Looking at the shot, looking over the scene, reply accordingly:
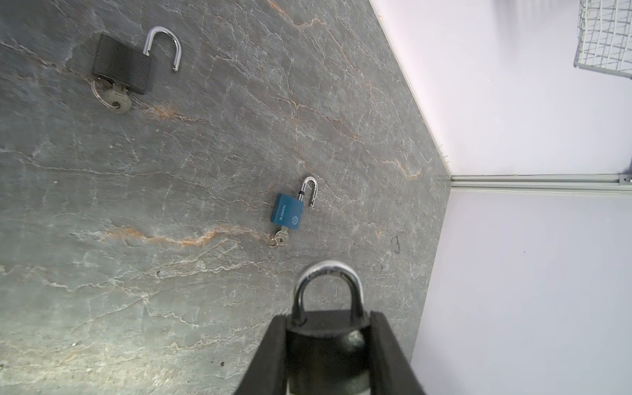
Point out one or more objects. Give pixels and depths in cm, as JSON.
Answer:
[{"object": "shut padlock", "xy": [328, 355], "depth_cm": 7.9}]

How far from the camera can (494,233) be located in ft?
2.13

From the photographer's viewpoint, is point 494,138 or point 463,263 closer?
point 494,138

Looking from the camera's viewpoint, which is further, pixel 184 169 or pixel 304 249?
pixel 304 249

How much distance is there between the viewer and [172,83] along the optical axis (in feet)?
0.71

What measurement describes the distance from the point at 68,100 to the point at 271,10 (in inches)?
8.49

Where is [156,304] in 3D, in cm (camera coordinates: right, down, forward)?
(-14.2, 8.8, 21.7)

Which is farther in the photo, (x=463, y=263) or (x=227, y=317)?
(x=463, y=263)

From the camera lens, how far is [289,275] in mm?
318

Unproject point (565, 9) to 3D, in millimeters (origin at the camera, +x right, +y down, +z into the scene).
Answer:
(379, -267, 345)

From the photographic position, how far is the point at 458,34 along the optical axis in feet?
1.40

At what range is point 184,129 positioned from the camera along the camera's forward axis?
22.5 centimetres

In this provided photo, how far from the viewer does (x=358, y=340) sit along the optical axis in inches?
3.18

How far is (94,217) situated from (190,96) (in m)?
0.12

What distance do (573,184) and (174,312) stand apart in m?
0.87

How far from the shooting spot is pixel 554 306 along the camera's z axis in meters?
0.52

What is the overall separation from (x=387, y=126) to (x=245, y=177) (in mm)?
314

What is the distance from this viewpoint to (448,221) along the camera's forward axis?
73.0cm
